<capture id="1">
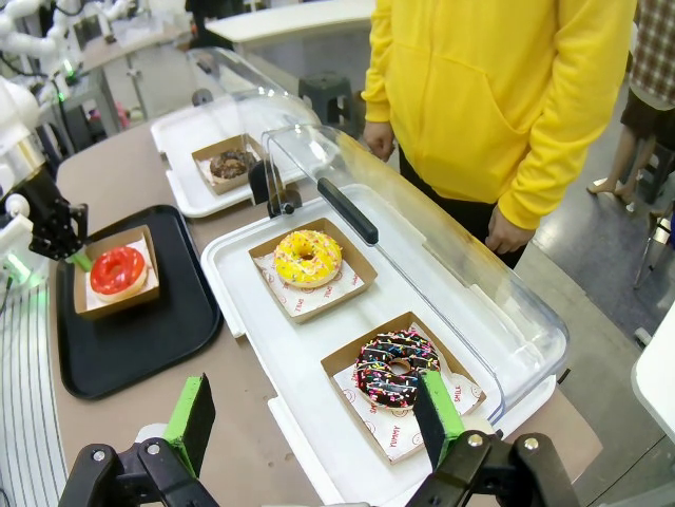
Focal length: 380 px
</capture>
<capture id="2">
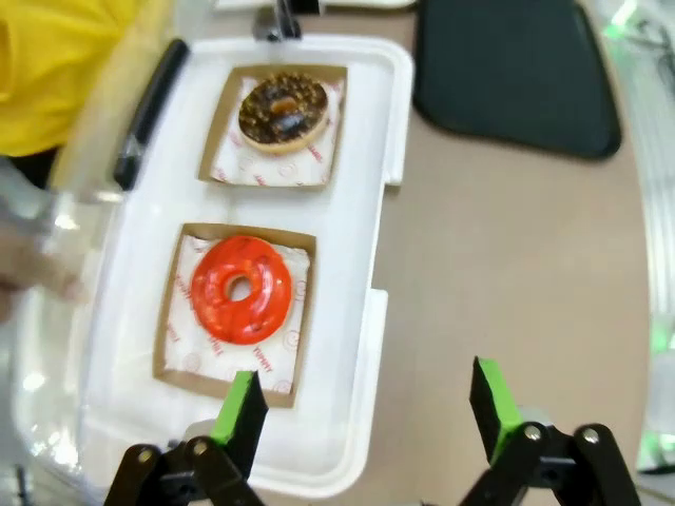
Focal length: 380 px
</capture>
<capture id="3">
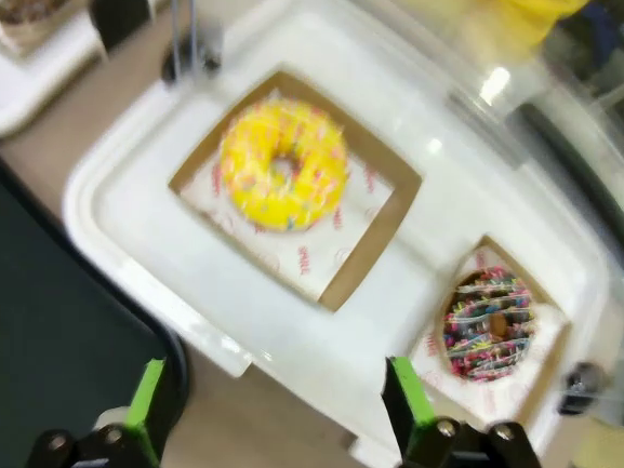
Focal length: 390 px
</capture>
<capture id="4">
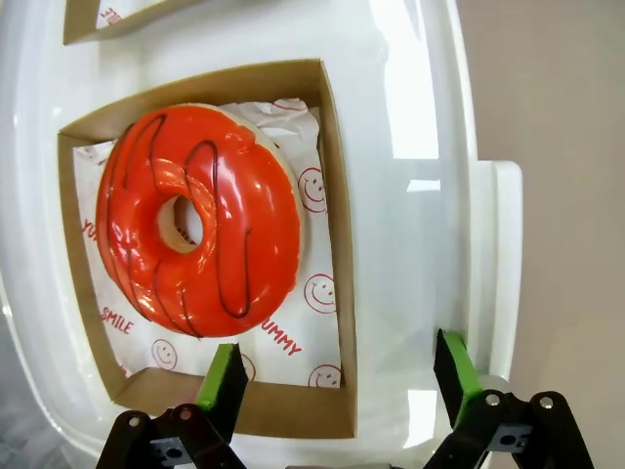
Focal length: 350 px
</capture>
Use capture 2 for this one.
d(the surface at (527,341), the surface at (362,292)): 160 millimetres
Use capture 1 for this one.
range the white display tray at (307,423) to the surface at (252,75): 583 millimetres
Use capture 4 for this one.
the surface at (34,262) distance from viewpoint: 198 millimetres
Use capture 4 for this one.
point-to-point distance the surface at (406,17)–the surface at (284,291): 121 millimetres
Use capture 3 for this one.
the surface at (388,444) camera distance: 277 millimetres
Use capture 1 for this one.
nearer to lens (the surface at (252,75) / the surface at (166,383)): The surface at (166,383)
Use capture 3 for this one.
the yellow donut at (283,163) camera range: 280 millimetres
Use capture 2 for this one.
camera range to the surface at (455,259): 341 millimetres
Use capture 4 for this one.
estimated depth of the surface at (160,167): 116 millimetres
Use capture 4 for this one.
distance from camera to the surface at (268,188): 116 millimetres
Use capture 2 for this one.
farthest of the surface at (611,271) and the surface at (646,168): The surface at (646,168)
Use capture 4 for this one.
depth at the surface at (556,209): 130 millimetres
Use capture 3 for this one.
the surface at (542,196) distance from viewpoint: 344 millimetres
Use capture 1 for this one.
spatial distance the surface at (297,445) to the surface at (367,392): 94 millimetres
